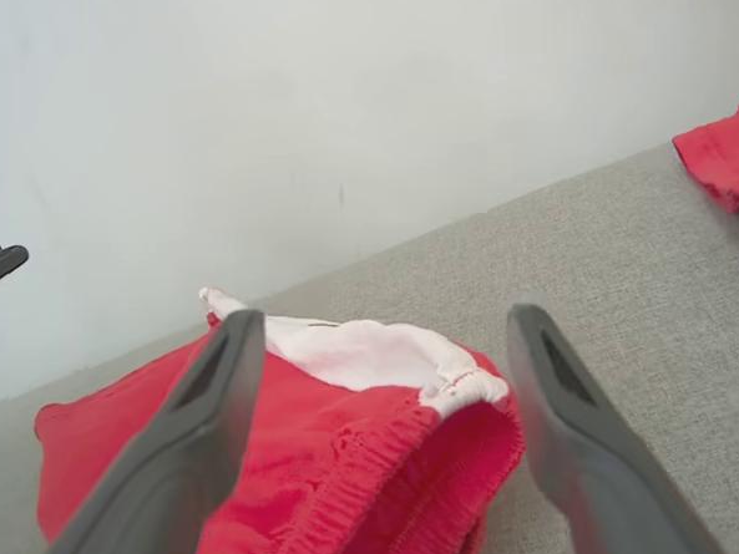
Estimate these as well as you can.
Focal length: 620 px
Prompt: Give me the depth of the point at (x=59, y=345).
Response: 0.718 meters

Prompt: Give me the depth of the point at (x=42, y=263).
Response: 0.667 meters

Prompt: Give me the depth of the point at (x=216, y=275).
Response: 0.652 meters

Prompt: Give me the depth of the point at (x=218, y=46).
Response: 0.549 meters

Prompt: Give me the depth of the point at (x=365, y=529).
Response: 0.171 meters

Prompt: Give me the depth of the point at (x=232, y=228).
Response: 0.628 meters

